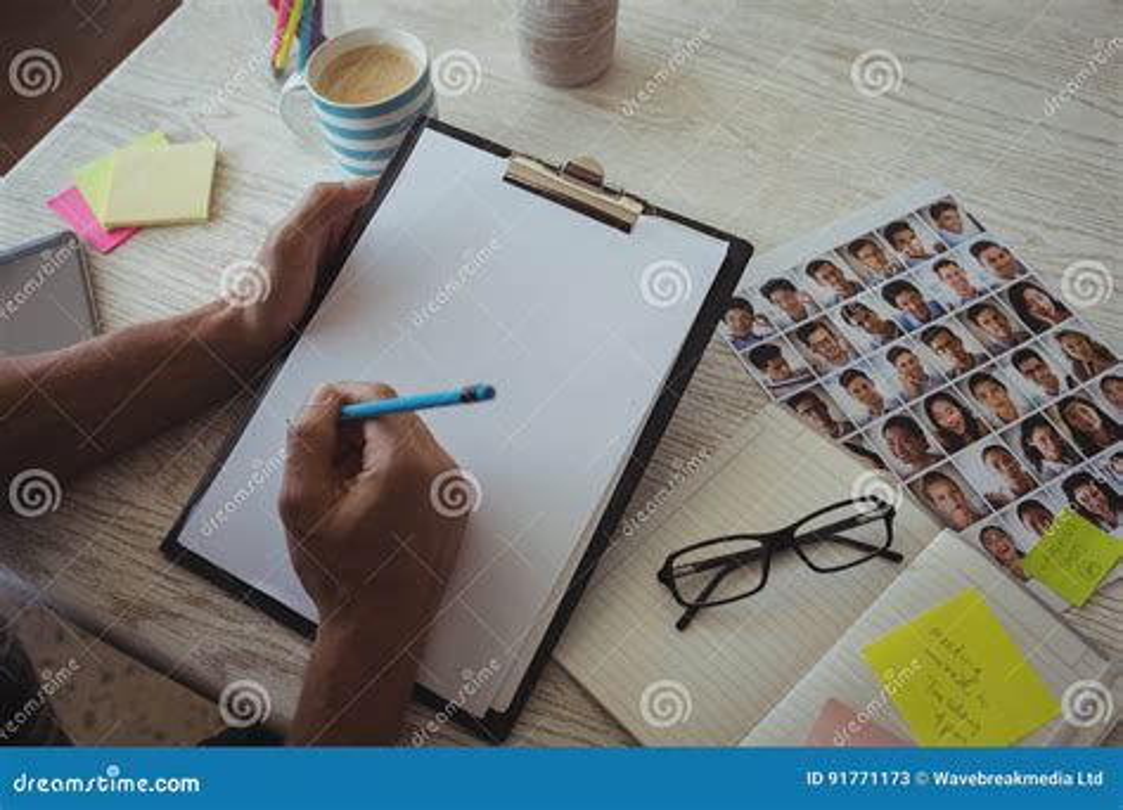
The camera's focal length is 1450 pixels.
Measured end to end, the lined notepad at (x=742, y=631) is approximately 18.5cm.
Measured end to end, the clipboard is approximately 30.4cm.
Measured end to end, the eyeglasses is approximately 12.8cm.
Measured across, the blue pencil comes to 0.7cm.
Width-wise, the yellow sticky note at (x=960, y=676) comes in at 7.6cm.
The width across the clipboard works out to 21.1cm.
